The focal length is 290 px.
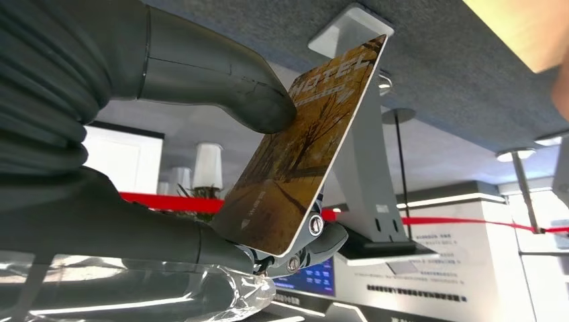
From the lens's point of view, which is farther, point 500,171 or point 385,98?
point 500,171

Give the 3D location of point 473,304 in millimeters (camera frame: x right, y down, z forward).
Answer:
(2673, 1970, 4031)

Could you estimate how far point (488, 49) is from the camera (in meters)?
1.53

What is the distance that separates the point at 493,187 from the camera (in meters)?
4.65

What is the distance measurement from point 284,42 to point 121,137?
1632 mm

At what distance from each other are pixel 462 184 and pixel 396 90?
11.445 ft

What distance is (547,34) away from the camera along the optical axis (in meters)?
0.35

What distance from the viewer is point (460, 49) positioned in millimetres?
1529

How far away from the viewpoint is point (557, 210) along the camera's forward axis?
4110 millimetres

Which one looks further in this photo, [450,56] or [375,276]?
[375,276]

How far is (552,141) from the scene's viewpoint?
281.4cm

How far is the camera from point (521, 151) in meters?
3.09

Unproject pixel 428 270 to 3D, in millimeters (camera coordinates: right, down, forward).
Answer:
(2309, 1684, 4580)

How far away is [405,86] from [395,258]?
127.7 centimetres

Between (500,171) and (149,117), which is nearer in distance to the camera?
(149,117)

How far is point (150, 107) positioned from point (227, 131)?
0.64 m

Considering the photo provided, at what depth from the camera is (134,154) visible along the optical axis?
7.760ft

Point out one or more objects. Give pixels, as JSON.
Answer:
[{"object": "card", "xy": [302, 148]}]
